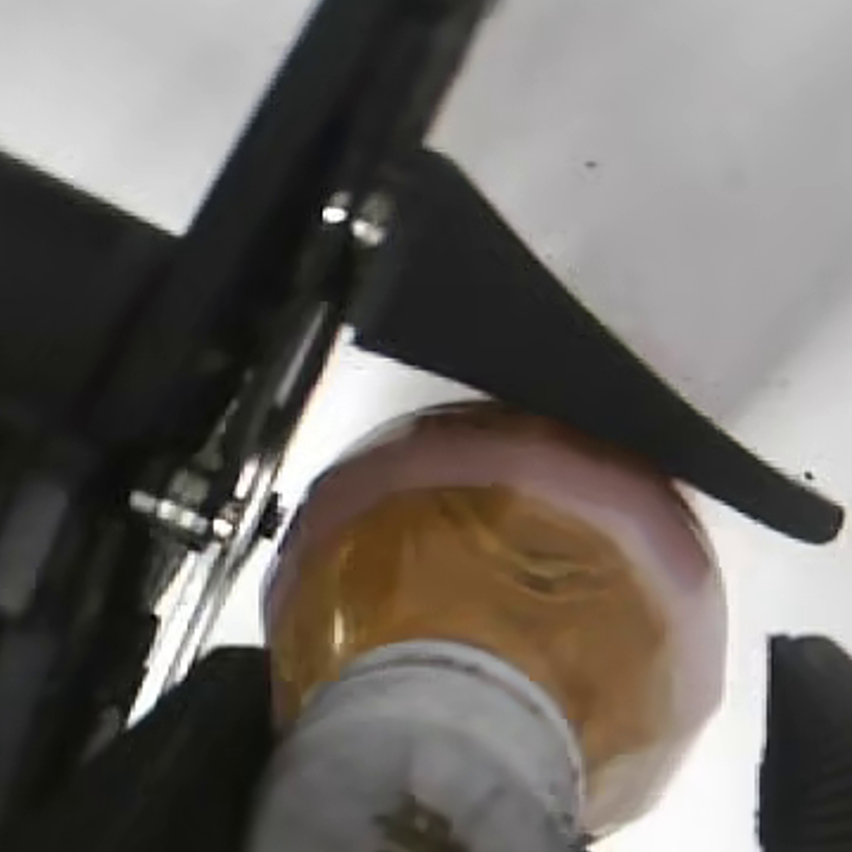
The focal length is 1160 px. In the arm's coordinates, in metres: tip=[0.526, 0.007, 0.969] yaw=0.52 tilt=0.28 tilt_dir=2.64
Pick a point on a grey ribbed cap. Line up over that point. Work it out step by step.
Grey ribbed cap: at (407, 827)
Spot straight below the gripper: (523, 729)
Gap right in the image ≈ -0.006 m
Gap up in the image ≈ 0.002 m
Image right, in the arm's axes = (cos(yaw), sin(yaw)) = (cos(0.52), sin(0.52)) = (0.868, 0.497)
Image up, in the arm's axes = (-sin(yaw), cos(yaw)) = (-0.497, 0.868)
Move = gap right × image right + gap up × image up = -0.006 × (0.868, 0.497) + 0.002 × (-0.497, 0.868) = (-0.006, -0.001) m
Goal = tip + move = (0.526, 0.007) + (-0.006, -0.001) = (0.520, 0.006) m
Length of the move = √((-0.006)² + (-0.001)²) = 0.006 m
Lined up already (within 0.02 m)? 0.006 < 0.02, so yes
